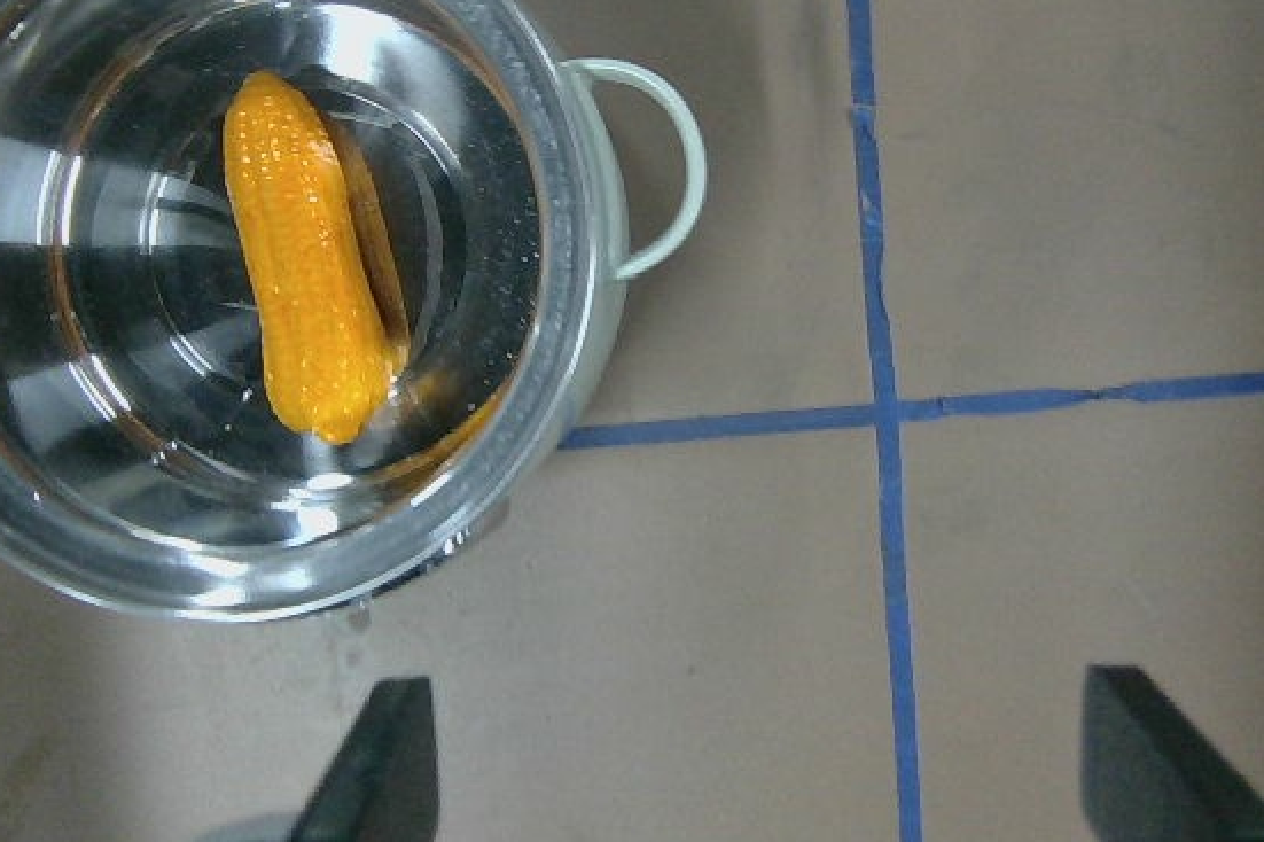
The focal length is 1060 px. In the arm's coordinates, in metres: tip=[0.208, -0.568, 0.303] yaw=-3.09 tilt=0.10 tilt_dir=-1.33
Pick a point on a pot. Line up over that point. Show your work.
Pot: pixel (113, 450)
Going straight down, the gripper lands at: (716, 446)
Error right in the image ≈ -0.217 m
Error up in the image ≈ 0.013 m
Image right, in the arm's axes = (cos(yaw), sin(yaw)) = (cos(-3.09), sin(-3.09)) = (-0.999, -0.052)
Image up, in the arm's axes = (-sin(yaw), cos(yaw)) = (0.052, -0.999)
Move = error right × image right + error up × image up = -0.217 × (-0.999, -0.052) + 0.013 × (0.052, -0.999) = (0.217, -0.002) m
Goal = tip + move = (0.208, -0.568) + (0.217, -0.002) = (0.425, -0.570) m
Distance to move = √(0.217² + (-0.002)²) = 0.217 m
Lined up before moving (within 0.02 m)? 0.217 ≥ 0.02, so no
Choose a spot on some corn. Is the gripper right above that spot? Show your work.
Corn: pixel (329, 356)
Going straight down, the gripper lands at: (716, 446)
Error right in the image ≈ -0.139 m
Error up in the image ≈ 0.045 m
Image right, in the arm's axes = (cos(yaw), sin(yaw)) = (cos(-3.09), sin(-3.09)) = (-0.999, -0.052)
Image up, in the arm's axes = (-sin(yaw), cos(yaw)) = (0.052, -0.999)
Move = error right × image right + error up × image up = -0.139 × (-0.999, -0.052) + 0.045 × (0.052, -0.999) = (0.141, -0.038) m
Goal = tip + move = (0.208, -0.568) + (0.141, -0.038) = (0.349, -0.606) m
Distance to move = √(0.141² + (-0.038)²) = 0.146 m
Lined up (within 0.02 m)? 0.146 ≥ 0.02, so no
